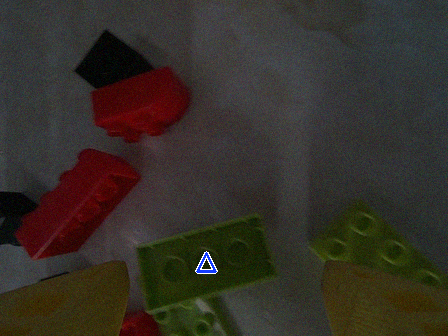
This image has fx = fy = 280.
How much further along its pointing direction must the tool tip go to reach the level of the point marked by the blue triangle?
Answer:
33 mm.
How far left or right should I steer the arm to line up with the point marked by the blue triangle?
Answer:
9 mm to the left.
